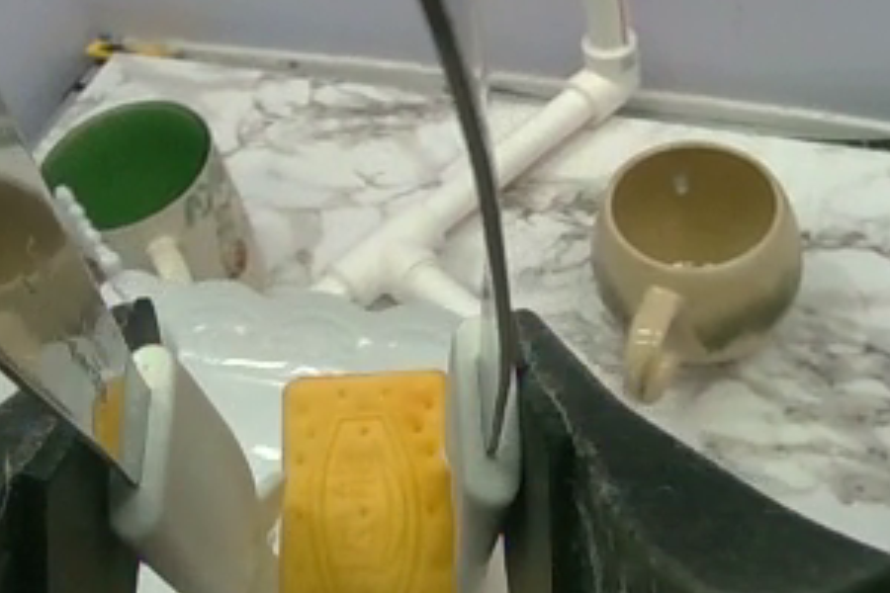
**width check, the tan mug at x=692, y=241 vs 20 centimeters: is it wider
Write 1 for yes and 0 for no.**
0

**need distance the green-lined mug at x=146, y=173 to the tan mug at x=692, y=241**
From the green-lined mug at x=146, y=173 to the tan mug at x=692, y=241 it is 31.4 centimeters.

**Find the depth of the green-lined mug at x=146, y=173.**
The distance between the lens and the green-lined mug at x=146, y=173 is 68.8 centimeters.

